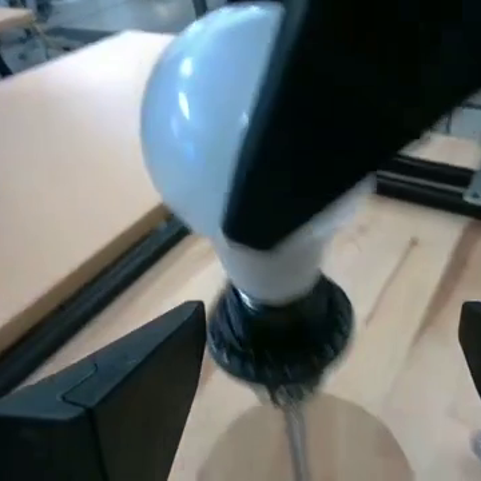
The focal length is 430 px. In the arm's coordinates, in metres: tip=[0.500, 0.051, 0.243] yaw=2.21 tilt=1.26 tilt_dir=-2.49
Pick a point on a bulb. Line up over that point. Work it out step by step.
Bulb: at (203, 87)
Going straight down, the gripper lands: below the picture
Offset right in the picture ≈ -0.025 m
Offset up in the picture ≈ 0.008 m
Picture right, in the arm's axes = (cos(yaw), sin(yaw)) = (cos(2.21), sin(2.21)) = (-0.597, 0.803)
Picture up, in the arm's axes = (-sin(yaw), cos(yaw)) = (-0.803, -0.597)
Move = offset right × picture right + offset up × picture up = -0.025 × (-0.597, 0.803) + 0.008 × (-0.803, -0.597) = (0.009, -0.025) m
Goal = tip + move = (0.500, 0.051) + (0.009, -0.025) = (0.509, 0.026) m
Distance to move = √(0.009² + (-0.025)²) = 0.027 m
Lined up to begin with (within 0.02 m)? 0.027 ≥ 0.02, so no
